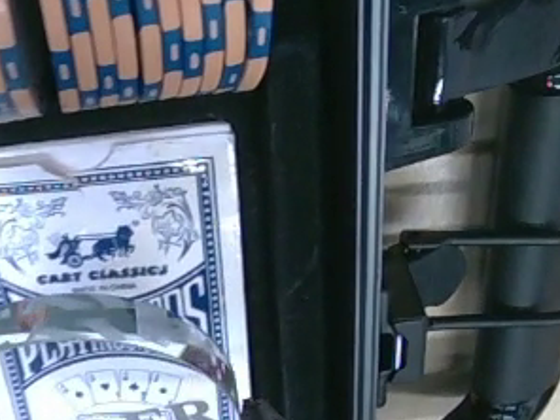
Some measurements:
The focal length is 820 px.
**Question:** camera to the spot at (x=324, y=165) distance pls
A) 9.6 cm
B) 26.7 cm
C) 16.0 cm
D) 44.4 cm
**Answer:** C

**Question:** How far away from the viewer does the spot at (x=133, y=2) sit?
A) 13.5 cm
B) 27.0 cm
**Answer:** A

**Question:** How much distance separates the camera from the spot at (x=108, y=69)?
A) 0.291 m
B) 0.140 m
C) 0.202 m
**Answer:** B

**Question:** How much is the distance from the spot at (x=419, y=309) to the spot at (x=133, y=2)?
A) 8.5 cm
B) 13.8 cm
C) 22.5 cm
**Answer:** A

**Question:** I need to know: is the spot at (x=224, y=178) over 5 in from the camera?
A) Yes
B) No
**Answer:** A

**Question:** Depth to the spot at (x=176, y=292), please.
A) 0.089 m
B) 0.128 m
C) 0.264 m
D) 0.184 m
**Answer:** D

